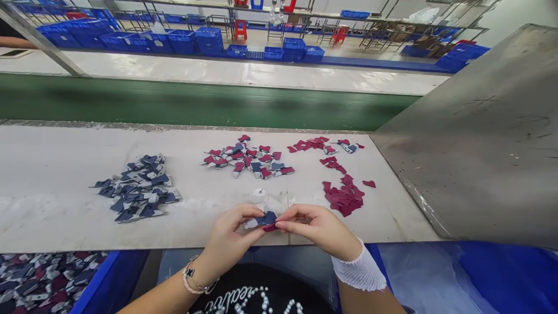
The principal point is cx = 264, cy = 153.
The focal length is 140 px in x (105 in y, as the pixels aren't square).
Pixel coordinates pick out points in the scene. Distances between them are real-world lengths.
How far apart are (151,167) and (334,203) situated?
482mm

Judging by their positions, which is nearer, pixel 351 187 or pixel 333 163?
pixel 351 187

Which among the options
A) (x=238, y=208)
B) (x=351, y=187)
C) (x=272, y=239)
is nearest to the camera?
(x=238, y=208)

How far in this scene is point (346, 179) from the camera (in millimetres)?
387

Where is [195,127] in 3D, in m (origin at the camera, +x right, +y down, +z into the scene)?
(-0.243, -0.122, 0.481)

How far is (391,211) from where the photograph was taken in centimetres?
34.4

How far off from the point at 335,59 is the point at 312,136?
13.551 feet

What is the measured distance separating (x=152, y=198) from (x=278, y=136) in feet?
1.330

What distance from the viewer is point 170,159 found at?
391 mm

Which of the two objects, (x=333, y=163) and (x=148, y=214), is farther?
(x=333, y=163)

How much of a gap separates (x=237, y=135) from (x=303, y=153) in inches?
9.15

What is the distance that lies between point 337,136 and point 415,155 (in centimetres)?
21.1

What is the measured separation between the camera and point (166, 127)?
475 millimetres

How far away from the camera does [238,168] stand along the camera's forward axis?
1.237 ft

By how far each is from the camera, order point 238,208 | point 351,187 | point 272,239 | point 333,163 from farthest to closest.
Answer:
point 333,163, point 351,187, point 272,239, point 238,208

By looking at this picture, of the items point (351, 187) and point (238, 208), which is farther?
point (351, 187)

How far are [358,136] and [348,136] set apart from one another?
0.120ft

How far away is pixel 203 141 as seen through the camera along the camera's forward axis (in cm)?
43.8

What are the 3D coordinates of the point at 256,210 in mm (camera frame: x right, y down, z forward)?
(-14, 132, 236)

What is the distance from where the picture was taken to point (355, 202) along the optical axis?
346 millimetres

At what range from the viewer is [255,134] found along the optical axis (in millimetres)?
474

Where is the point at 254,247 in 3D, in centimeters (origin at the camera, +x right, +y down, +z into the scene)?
(-3.1, 40.2, 43.8)

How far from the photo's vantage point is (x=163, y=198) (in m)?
0.317
